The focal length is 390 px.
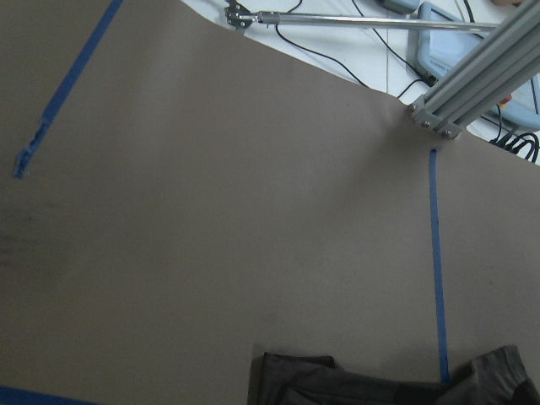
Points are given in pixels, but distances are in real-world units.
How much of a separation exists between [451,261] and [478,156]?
0.180m

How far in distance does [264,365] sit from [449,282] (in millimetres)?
224

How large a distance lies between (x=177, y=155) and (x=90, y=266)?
0.402 ft

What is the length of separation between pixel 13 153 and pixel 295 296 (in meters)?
0.256

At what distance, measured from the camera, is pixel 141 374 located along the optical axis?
27.4 centimetres

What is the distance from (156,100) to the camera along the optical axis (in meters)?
0.376

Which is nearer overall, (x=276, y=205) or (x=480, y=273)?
(x=276, y=205)

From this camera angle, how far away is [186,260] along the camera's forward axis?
1.052 feet

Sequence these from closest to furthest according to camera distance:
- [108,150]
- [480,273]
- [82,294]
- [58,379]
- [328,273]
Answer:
[58,379], [82,294], [108,150], [328,273], [480,273]

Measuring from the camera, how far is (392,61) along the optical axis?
28.64 inches

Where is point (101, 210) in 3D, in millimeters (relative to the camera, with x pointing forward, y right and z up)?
(313, -134, -5)

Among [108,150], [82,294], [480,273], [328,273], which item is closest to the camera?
[82,294]

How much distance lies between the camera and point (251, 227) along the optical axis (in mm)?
355

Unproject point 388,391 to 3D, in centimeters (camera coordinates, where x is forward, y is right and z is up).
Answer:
(33.4, 10.1, -15.9)

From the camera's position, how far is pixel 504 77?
41.8cm

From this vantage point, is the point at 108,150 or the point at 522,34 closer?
the point at 108,150

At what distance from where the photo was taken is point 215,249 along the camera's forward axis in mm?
333

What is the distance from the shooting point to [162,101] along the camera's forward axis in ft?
1.239

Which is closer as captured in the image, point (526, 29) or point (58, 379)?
point (58, 379)

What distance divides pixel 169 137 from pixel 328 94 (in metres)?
0.206

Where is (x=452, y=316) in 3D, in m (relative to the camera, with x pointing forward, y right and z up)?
(0.395, 0.183, -0.113)

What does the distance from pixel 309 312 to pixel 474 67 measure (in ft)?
1.028

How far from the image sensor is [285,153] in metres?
0.406
